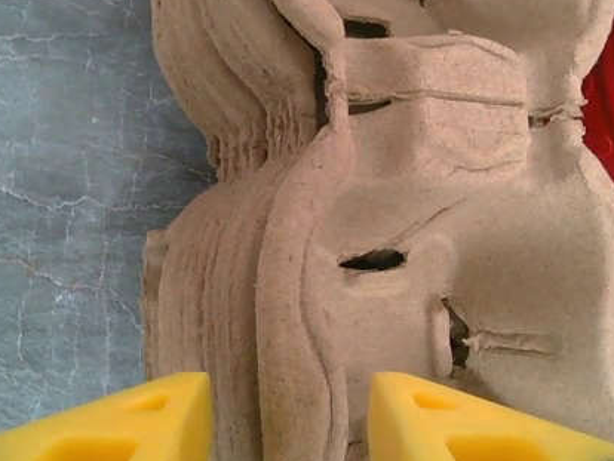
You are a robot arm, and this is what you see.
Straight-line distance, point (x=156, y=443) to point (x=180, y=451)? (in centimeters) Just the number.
0.4
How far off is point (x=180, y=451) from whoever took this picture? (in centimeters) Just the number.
7.2
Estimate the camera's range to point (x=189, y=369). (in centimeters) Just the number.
12.8
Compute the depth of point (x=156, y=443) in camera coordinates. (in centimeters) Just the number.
6.9
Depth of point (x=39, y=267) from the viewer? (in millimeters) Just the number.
194
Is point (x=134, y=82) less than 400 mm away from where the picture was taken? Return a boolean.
True
